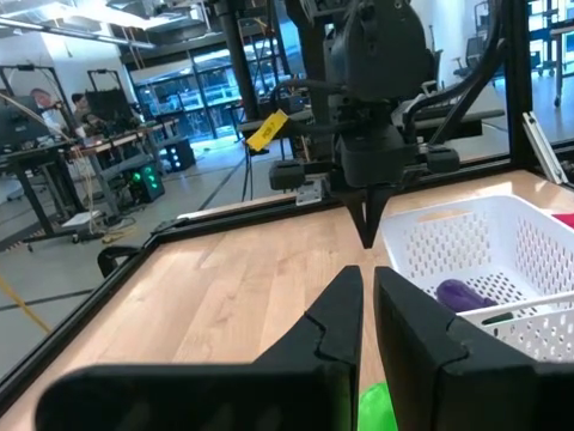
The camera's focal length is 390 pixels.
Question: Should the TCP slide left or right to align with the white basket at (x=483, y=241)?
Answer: right

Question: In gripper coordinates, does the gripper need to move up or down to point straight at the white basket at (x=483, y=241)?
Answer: down

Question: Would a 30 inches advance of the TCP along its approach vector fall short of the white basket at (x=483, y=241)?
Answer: no

